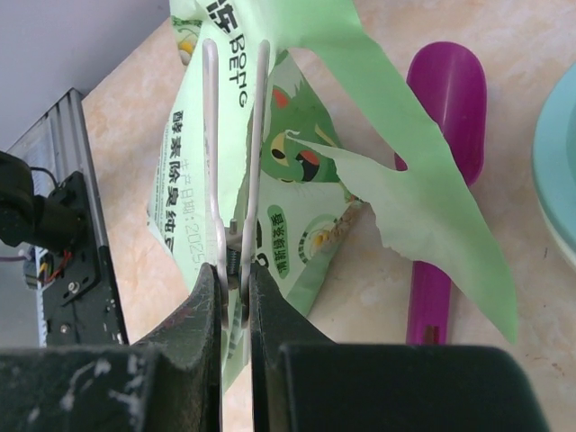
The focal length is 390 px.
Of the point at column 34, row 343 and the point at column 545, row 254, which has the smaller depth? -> the point at column 545, row 254
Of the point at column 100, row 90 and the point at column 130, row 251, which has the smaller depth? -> the point at column 130, row 251
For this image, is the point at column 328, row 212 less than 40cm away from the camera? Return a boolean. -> true
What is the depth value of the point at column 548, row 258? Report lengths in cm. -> ~27.0cm
